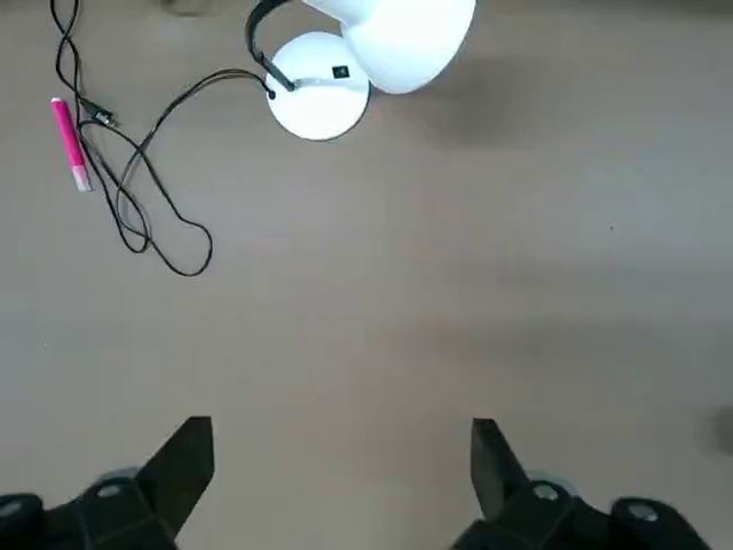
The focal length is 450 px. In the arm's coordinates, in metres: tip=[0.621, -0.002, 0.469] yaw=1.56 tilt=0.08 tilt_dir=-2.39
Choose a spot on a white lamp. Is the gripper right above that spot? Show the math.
White lamp: at (397, 42)
Spot straight below the gripper: (386, 293)
Offset right in the picture: about 0.017 m
Offset up in the picture: about 0.209 m
Picture right, in the arm's axes = (cos(yaw), sin(yaw)) = (cos(1.56), sin(1.56)) = (0.011, 1.000)
Picture up, in the arm's axes = (-sin(yaw), cos(yaw)) = (-1.000, 0.011)
Move = offset right * picture right + offset up * picture up = 0.017 * (0.011, 1.000) + 0.209 * (-1.000, 0.011) = (-0.209, 0.019) m
New position = tip + move = (0.621, -0.002) + (-0.209, 0.019) = (0.412, 0.017) m
Distance to move = sqrt((-0.209)^2 + 0.019^2) = 0.210 m
Lined up (within 0.02 m)? 0.210 >= 0.02, so no
